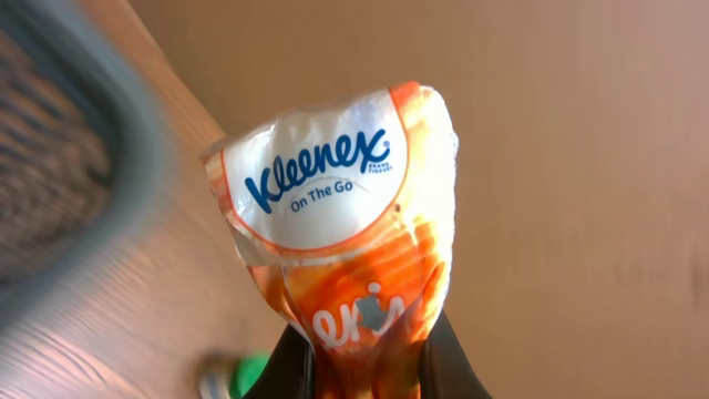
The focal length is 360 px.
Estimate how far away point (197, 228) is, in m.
0.537
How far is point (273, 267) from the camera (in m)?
0.074
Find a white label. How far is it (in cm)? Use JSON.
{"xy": [316, 167], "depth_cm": 7.2}
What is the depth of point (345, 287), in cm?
6.9
